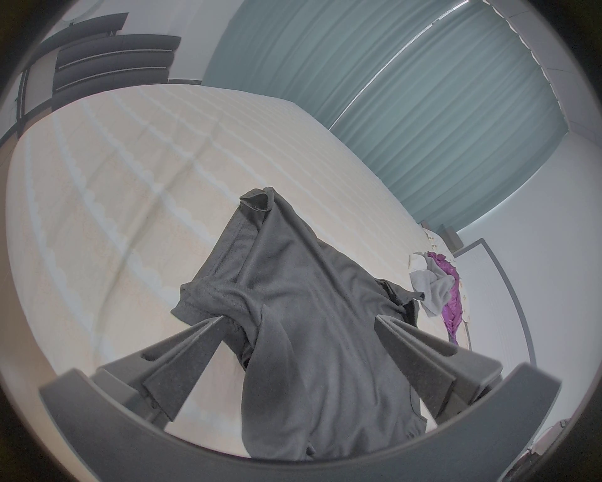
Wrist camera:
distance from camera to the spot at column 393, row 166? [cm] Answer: 127.4 cm.
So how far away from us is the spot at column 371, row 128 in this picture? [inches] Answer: 45.3 in, roughly.
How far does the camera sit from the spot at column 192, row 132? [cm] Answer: The spot at column 192, row 132 sits about 23.8 cm away.
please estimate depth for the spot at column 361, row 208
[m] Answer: Its depth is about 0.496 m.
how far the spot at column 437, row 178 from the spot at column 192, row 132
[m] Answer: Just about 1.772 m.
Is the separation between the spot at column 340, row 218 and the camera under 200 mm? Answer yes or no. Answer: no
